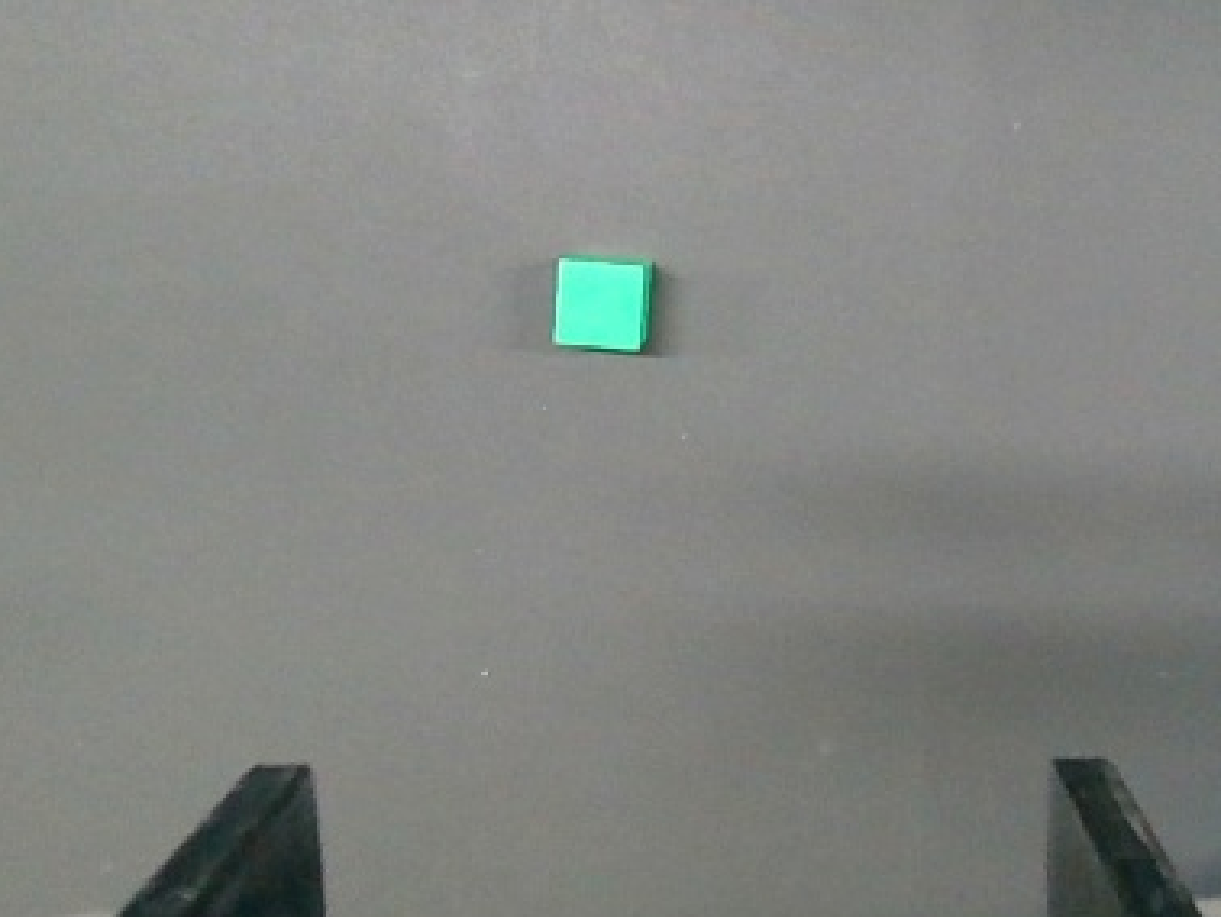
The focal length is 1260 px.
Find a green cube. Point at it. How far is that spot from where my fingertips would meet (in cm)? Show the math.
Where the fingertips would meet: pixel (687, 845), depth ~ 16.4 cm
Green cube: pixel (602, 295), depth ~ 52.9 cm
Forward = object depth - fingertip depth = 52.9 - 16.4 = 36.5 cm
Right of the fingertips ~ -5.9 cm
Down from the fingertips ~ -9.5 cm
Straight-line distance = sqrt(forward**2 + right**2 + down**2) = sqrt(36.5**2 + (-5.9)**2 + (-9.5)**2) = 38.2 cm
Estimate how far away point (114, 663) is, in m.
0.567
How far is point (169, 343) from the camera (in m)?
0.547
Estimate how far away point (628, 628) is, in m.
0.565
